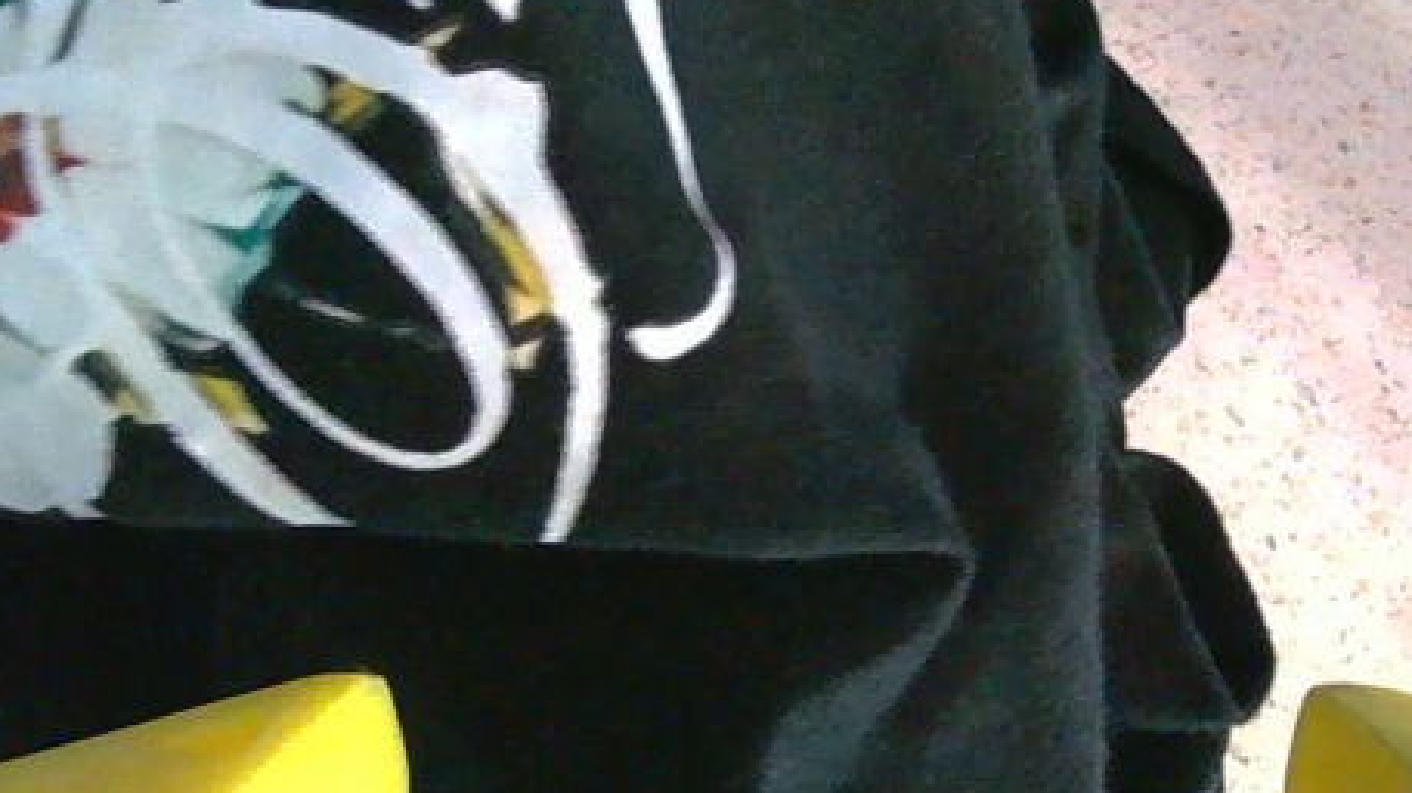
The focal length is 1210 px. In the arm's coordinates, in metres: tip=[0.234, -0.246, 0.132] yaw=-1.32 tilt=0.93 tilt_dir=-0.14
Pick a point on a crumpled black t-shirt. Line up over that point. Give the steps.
Crumpled black t-shirt: pixel (859, 494)
Where the gripper would land: (671, 747)
Offset right in the image ≈ 0.009 m
Offset up in the image ≈ 0.023 m
Image right, in the arm's axes = (cos(yaw), sin(yaw)) = (cos(-1.32), sin(-1.32)) = (0.248, -0.969)
Image up, in the arm's axes = (-sin(yaw), cos(yaw)) = (0.969, 0.248)
Move = offset right * image right + offset up * image up = 0.009 * (0.248, -0.969) + 0.023 * (0.969, 0.248) = (0.025, -0.003) m
Target = tip + move = (0.234, -0.246) + (0.025, -0.003) = (0.259, -0.249) m
Distance to move = sqrt(0.025^2 + (-0.003)^2) = 0.025 m
Lined up before the move (within 0.02 m)? 0.025 >= 0.02, so no
